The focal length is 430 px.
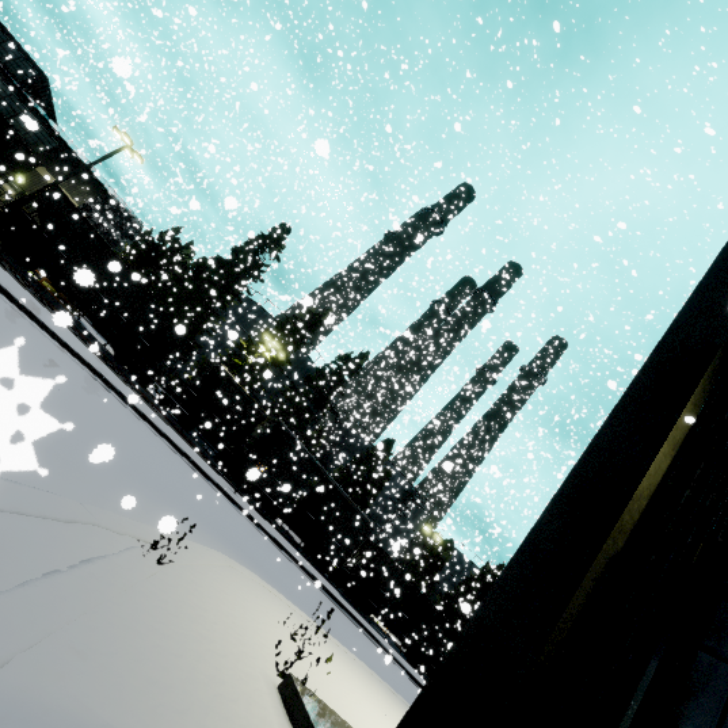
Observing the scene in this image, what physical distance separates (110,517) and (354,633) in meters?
18.3

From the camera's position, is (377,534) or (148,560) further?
(377,534)

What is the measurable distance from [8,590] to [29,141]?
38788mm

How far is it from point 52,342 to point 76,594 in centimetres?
1460

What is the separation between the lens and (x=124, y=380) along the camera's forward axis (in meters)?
24.5

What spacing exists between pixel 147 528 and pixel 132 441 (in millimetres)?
7737

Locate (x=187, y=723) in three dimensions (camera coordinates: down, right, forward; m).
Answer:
(2.29, -1.11, 2.88)

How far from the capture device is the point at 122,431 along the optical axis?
12.1m

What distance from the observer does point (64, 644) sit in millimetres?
2482

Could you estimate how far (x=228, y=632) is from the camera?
4913 millimetres

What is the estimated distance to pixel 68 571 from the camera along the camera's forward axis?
122 inches

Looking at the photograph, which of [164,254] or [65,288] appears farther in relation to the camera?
[164,254]

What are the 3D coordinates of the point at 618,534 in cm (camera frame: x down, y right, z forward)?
(140, 210, 348)

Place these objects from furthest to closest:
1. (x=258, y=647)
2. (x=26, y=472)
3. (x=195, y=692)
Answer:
(x=258, y=647)
(x=26, y=472)
(x=195, y=692)

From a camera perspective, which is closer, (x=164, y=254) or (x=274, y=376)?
(x=164, y=254)

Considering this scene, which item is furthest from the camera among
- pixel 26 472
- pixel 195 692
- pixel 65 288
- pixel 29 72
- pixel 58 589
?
pixel 29 72

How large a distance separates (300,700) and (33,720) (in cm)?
321

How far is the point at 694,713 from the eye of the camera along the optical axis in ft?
8.40

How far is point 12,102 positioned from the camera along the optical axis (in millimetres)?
30353

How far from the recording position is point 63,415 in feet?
26.5

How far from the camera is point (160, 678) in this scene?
9.99 feet

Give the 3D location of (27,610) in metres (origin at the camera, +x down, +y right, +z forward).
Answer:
(1.31, -1.77, 2.42)

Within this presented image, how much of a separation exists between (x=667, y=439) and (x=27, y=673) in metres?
4.68
